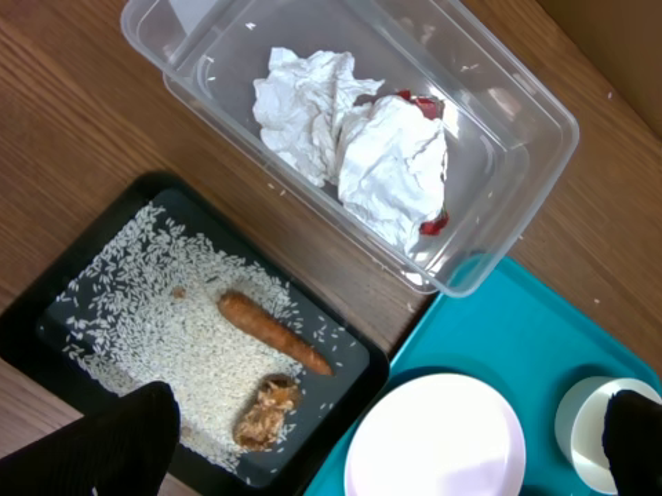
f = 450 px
the carrot stick @ (243, 312) camera range:
384 millimetres
the bare teal tray @ (506, 336) lateral side relative to the gripper:
Right
L/R of the carrot stick @ (243, 312) w.r.t. gripper:
Left
forward gap from the gripper tips along the approach axis to the bare teal tray @ (506, 336):
314 millimetres
end effector lateral offset to the black tray @ (28, 329):
299 millimetres to the left
